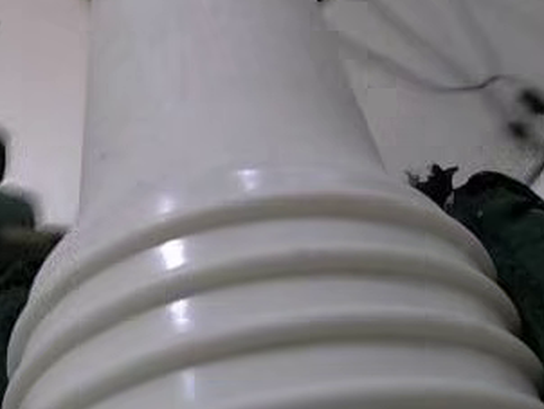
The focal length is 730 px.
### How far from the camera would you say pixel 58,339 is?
0.062m

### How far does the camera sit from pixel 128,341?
0.061m

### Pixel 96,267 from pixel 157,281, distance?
0.007m

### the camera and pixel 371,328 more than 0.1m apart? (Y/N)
N

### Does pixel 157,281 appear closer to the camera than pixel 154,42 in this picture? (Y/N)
Y

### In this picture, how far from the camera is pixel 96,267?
0.063m

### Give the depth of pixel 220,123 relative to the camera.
0.072m

